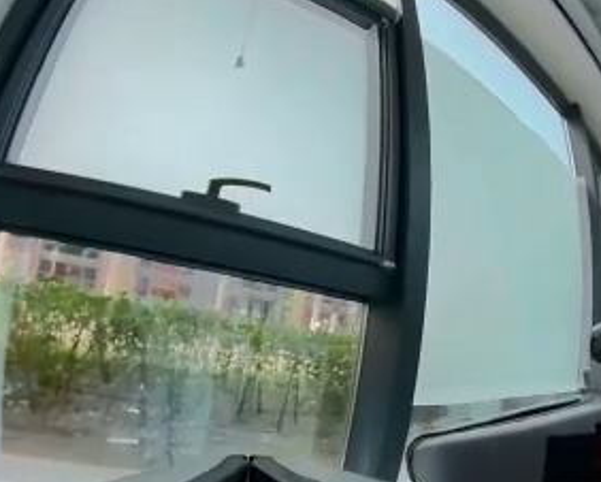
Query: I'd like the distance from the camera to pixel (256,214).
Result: Estimated at 656 mm.
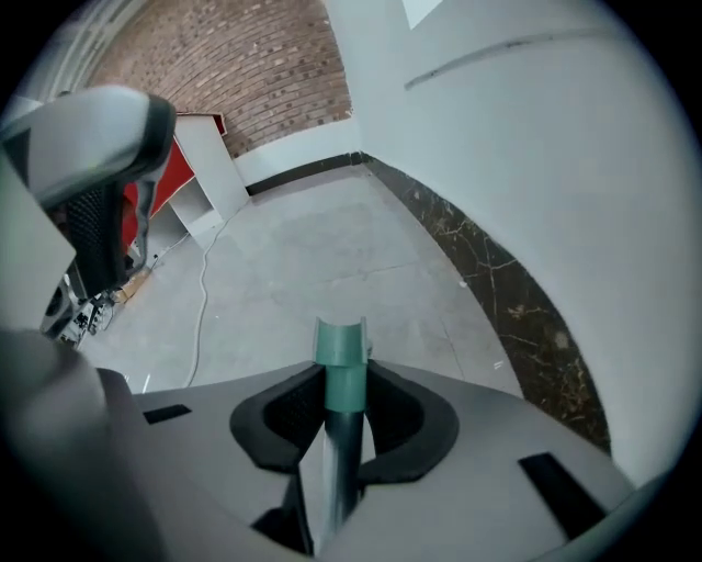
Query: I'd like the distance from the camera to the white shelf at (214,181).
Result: Estimated at 801 mm.
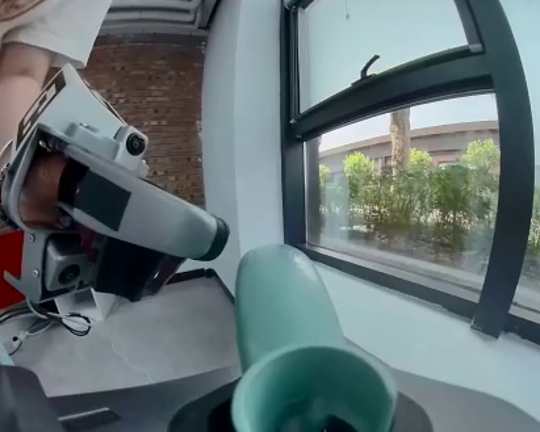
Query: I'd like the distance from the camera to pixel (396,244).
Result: Estimated at 628 mm.
